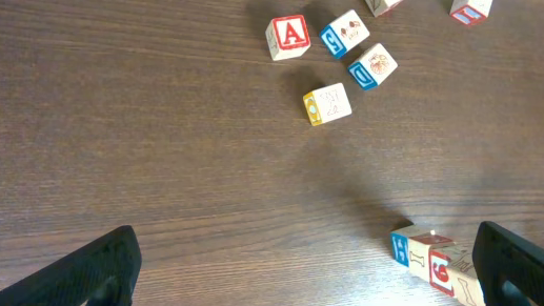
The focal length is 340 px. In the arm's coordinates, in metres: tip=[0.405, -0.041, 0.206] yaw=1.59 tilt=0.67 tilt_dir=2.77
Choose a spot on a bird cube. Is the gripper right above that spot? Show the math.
Bird cube: at (344, 33)
Going straight down, the gripper lands at: (235, 196)
Offset right in the image: about 0.092 m
Offset up in the image: about 0.152 m
Image right, in the arm's axes = (cos(yaw), sin(yaw)) = (cos(1.59), sin(1.59)) = (-0.019, 1.000)
Image up, in the arm's axes = (-sin(yaw), cos(yaw)) = (-1.000, -0.019)
Move = offset right * image right + offset up * image up = 0.092 * (-0.019, 1.000) + 0.152 * (-1.000, -0.019) = (-0.154, 0.089) m
Target = tip + move = (0.405, -0.041) + (-0.154, 0.089) = (0.251, 0.048) m
Distance to move = sqrt((-0.154)^2 + 0.089^2) = 0.178 m
Lined up (within 0.02 m)? 0.178 >= 0.02, so no
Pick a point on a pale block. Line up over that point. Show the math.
Pale block: at (375, 65)
Going straight down, the gripper lands at: (235, 196)
Offset right in the image: about 0.123 m
Offset up in the image: about 0.125 m
Image right, in the arm's axes = (cos(yaw), sin(yaw)) = (cos(1.59), sin(1.59)) = (-0.019, 1.000)
Image up, in the arm's axes = (-sin(yaw), cos(yaw)) = (-1.000, -0.019)
Move = offset right * image right + offset up * image up = 0.123 * (-0.019, 1.000) + 0.125 * (-1.000, -0.019) = (-0.127, 0.121) m
Target = tip + move = (0.405, -0.041) + (-0.127, 0.121) = (0.278, 0.080) m
Distance to move = sqrt((-0.127)^2 + 0.121^2) = 0.175 m
Lined up before moving (within 0.02 m)? 0.175 >= 0.02, so no
